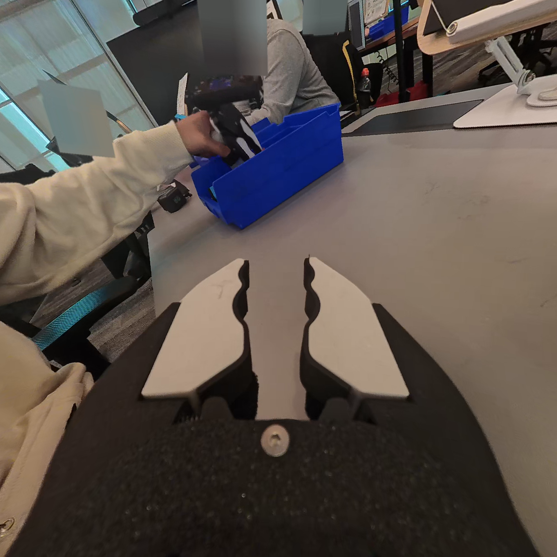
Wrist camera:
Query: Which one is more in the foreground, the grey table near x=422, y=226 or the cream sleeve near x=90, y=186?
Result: The grey table is nearer the lens.
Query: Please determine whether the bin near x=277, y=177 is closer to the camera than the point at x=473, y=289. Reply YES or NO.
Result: NO
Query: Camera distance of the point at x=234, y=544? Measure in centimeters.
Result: The point at x=234, y=544 sits about 3.7 cm away.
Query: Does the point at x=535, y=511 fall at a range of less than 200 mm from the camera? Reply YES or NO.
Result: YES
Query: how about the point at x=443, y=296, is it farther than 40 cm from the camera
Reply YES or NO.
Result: NO
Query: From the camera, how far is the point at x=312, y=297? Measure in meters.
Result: It's about 0.100 m away.
